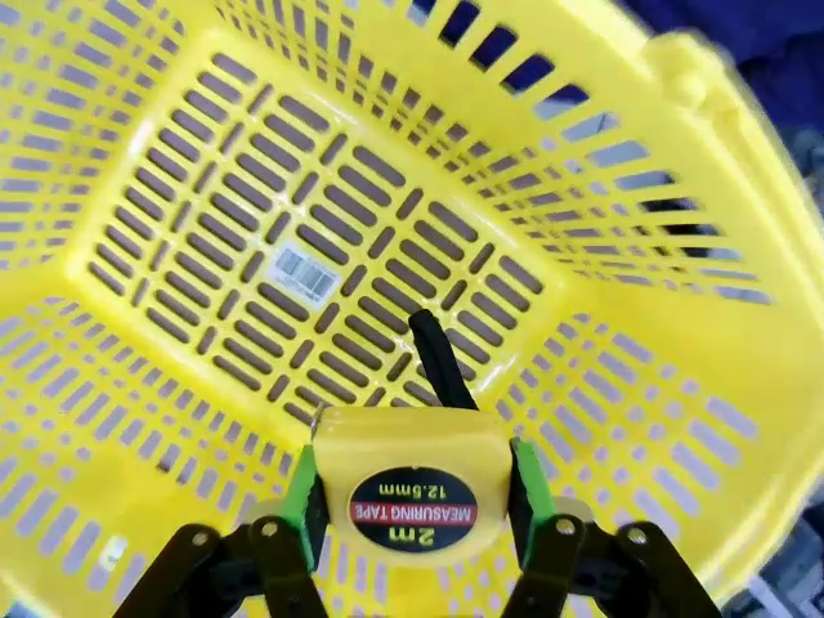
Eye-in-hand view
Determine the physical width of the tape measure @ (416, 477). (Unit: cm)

I'd say 5.2 centimetres.

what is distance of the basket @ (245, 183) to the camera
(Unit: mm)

Looks like 252 millimetres.

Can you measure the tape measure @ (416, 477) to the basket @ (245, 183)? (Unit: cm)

It's about 20.3 centimetres.

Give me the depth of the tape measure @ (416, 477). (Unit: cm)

Maybe 12.1 centimetres.

